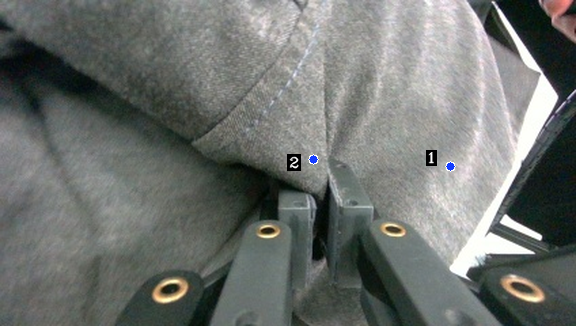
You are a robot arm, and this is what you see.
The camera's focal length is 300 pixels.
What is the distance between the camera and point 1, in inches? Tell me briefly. The z-distance from the camera to point 1 is 5.0 inches.
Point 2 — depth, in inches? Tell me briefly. Seen from the camera, point 2 lies at a depth of 3.4 inches.
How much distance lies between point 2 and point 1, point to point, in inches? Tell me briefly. In the real scene, point 2 and point 1 are separated by 2.9 inches, point to point.
